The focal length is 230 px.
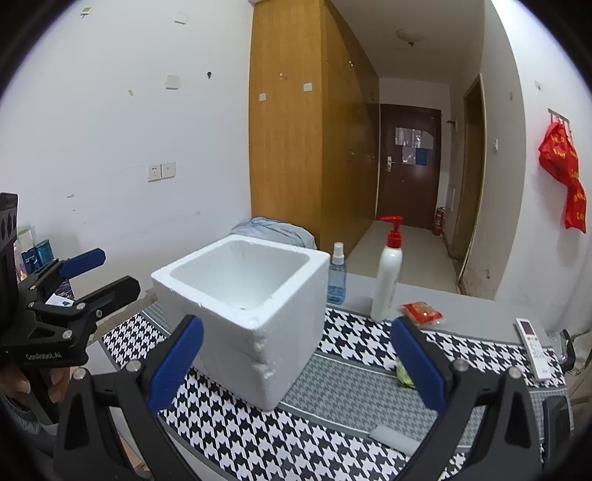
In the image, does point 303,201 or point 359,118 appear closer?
point 303,201

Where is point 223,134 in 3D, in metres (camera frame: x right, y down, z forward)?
(-0.486, -0.781, 1.313)

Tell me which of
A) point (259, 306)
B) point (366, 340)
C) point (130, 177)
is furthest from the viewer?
point (130, 177)

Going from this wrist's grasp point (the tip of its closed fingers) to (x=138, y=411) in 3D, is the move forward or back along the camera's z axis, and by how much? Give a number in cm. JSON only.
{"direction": "back", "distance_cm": 8.7}

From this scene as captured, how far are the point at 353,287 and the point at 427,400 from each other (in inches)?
18.45

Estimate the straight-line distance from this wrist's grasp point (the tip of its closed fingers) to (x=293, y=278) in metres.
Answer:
0.121

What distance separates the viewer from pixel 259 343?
18.5 centimetres

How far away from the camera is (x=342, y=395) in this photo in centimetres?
26.4

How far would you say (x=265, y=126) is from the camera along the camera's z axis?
1.436 metres

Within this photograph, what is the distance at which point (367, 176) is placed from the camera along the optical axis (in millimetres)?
2722

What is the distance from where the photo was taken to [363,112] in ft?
6.947

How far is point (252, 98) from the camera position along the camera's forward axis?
138.4 cm

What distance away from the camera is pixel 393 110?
2908 millimetres

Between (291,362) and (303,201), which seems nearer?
(291,362)

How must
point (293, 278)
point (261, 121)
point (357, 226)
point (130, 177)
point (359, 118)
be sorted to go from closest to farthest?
point (293, 278) → point (130, 177) → point (261, 121) → point (359, 118) → point (357, 226)

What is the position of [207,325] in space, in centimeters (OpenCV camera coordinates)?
(-8.9, 7.3, 20.7)

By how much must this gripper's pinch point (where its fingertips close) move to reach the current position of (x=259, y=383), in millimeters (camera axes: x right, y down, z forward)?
(-40, 103, 81)

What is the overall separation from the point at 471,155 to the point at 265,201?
2.324 m

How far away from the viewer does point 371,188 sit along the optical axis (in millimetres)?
3114

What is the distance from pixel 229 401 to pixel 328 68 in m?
1.765

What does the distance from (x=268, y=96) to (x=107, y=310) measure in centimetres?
167.9

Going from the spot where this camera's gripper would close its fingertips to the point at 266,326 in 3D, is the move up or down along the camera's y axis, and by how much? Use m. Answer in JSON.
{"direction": "down", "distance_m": 0.027}

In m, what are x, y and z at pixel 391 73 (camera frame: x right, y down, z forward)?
(1.495, -2.818, 2.499)

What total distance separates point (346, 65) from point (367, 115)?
96.5 centimetres

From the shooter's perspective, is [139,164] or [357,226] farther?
[357,226]

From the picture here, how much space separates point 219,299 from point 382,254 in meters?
0.287

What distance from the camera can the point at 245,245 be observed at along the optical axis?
36.2 cm
